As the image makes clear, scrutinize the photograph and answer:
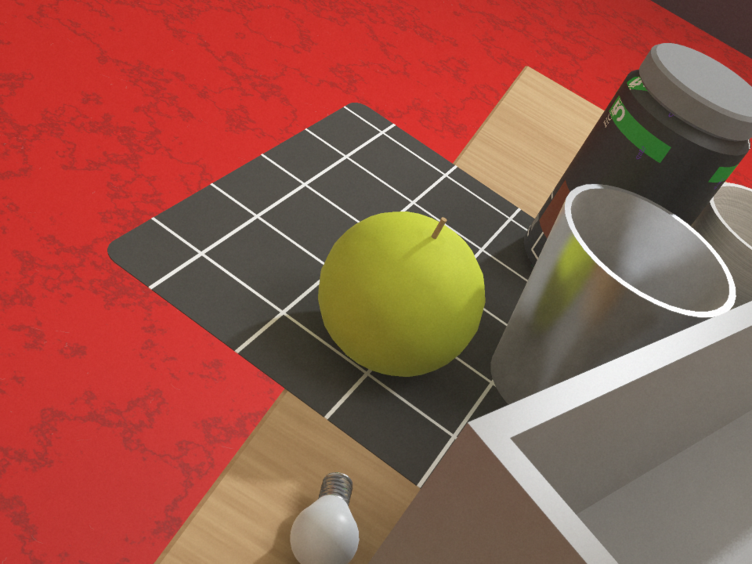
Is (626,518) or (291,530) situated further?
(626,518)

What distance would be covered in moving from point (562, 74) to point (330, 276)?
8.064ft

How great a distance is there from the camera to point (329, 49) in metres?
2.29

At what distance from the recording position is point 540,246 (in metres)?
0.55

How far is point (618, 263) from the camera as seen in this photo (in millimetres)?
480

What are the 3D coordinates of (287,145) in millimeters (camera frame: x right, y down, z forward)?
(-50, -77, 557)

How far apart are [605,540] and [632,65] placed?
9.203 ft

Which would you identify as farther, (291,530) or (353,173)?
(353,173)

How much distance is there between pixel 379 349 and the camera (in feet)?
1.35

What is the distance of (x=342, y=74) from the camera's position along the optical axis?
2221 mm

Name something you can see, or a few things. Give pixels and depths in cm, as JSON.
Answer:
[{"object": "bulb", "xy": [327, 526], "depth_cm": 34.4}]

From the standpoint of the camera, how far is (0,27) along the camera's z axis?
1.82 m

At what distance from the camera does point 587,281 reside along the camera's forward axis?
410 millimetres

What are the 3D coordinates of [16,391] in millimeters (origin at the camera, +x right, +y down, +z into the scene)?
(-454, 138, 1243)

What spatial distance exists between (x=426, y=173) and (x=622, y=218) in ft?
0.52

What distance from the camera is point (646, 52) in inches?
124.95

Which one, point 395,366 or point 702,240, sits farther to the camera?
point 702,240

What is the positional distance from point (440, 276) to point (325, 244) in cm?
10.9
